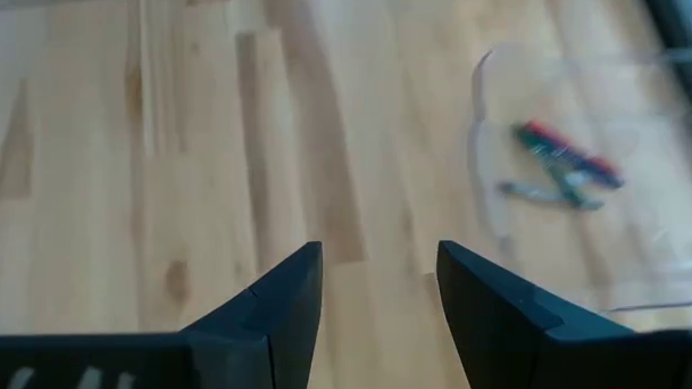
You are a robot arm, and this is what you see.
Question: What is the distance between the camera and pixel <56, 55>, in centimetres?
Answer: 34.4 cm

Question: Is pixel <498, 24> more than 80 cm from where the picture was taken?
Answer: Nope

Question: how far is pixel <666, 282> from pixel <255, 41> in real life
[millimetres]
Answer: 422 mm

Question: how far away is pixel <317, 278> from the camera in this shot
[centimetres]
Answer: 9.0 cm

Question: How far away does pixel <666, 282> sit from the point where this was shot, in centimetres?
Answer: 30.4 cm

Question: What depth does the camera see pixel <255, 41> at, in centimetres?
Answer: 35.3 cm

